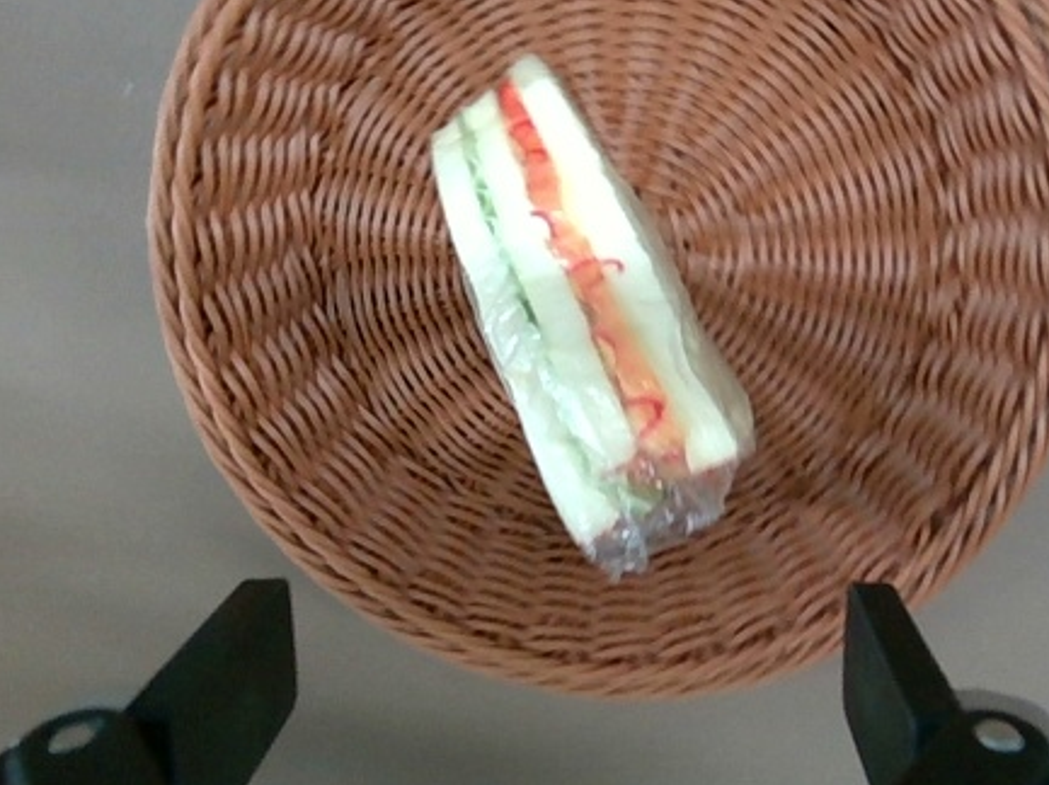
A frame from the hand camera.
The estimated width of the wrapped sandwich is five centimetres.
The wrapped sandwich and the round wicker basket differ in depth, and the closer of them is the wrapped sandwich.
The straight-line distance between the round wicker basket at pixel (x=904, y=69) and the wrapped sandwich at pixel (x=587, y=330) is fifteen centimetres.
